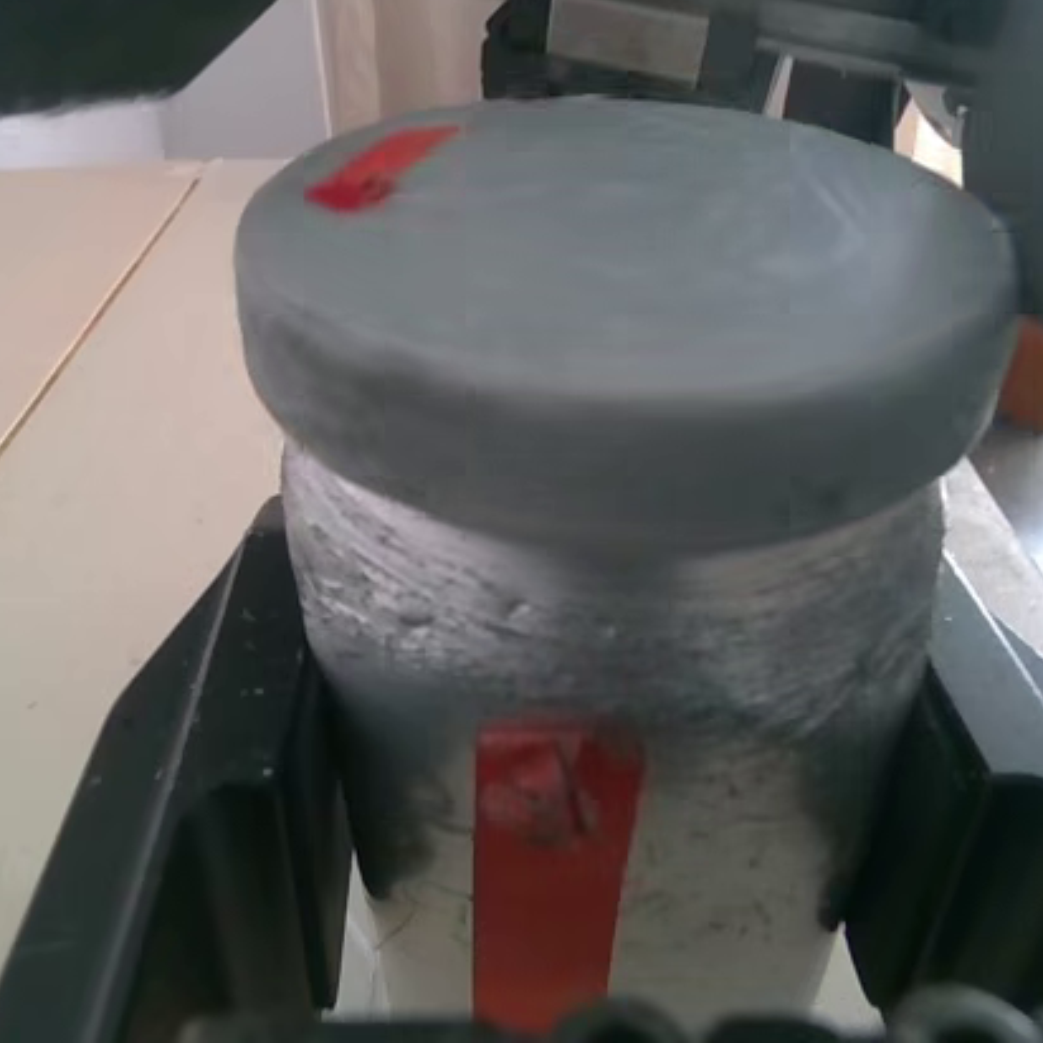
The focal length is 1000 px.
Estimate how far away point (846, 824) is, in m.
0.065
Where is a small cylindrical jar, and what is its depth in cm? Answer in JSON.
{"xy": [626, 479], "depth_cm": 5.1}
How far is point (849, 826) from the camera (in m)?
0.065
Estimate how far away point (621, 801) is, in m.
0.059
